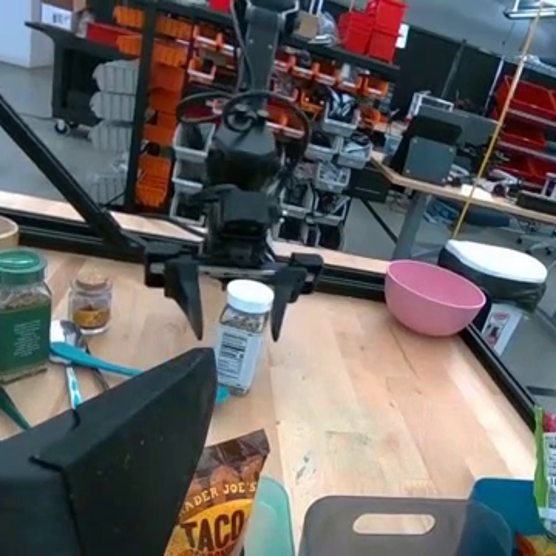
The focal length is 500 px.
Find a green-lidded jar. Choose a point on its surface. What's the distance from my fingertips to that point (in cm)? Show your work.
Where the fingertips would meet: pixel (387, 365), depth ~ 10.9 cm
Green-lidded jar: pixel (16, 294), depth ~ 40.1 cm
Ahead = object depth - fingertip depth = 40.1 - 10.9 = 29.2 cm
Right of the fingertips ~ -27.1 cm
Down from the fingertips ~ -0.7 cm
Distance = sqrt(ahead**2 + right**2 + down**2) = sqrt(29.2**2 + (-27.1)**2 + (-0.7)**2) = 39.8 cm
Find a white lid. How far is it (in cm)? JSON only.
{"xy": [507, 263], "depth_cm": 209.7}
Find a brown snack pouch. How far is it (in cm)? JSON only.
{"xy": [218, 504], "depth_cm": 26.9}
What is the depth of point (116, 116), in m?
2.552
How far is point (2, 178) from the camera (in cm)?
277.9
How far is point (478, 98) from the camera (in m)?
5.100
